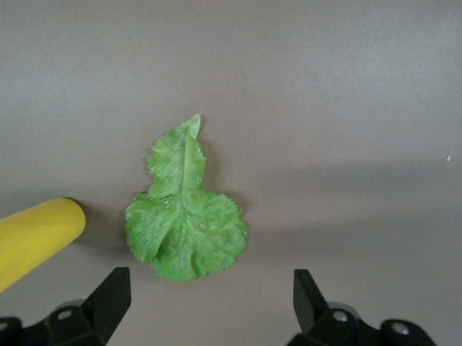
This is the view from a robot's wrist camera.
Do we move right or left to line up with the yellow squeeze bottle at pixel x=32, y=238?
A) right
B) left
B)
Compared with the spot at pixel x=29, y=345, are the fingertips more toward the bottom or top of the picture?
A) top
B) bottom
A)
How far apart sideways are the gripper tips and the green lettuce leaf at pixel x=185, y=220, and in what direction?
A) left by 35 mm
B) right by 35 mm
A)
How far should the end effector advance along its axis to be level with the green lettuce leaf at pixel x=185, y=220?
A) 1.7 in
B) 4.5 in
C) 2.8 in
B)
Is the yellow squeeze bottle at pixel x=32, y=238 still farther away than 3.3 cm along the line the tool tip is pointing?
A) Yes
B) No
A)
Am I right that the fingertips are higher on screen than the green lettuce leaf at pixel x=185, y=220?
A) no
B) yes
A)
